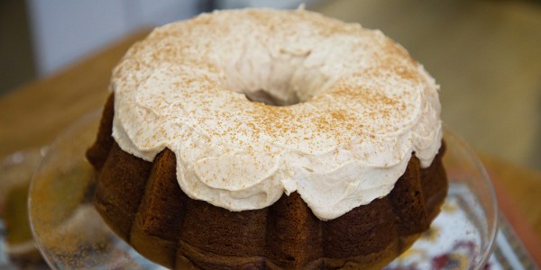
Measure the swirl of icing for me, longest side.
approx. 8.2 inches

How far into the scene is the center hole of cake, counting from the camera?
approx. 27.5 inches

How far is the swirl of icing at (292, 136) away from the center hole of cake at (271, 98)?
approx. 4.6 inches

